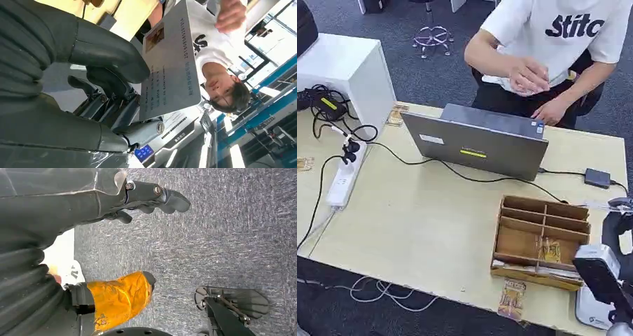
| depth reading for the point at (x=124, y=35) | 23.8 inches |
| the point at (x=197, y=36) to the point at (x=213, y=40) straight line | 3.6 inches |
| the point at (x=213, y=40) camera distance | 32.0 inches |
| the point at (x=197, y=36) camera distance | 33.0 inches |
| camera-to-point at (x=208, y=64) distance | 33.2 inches |
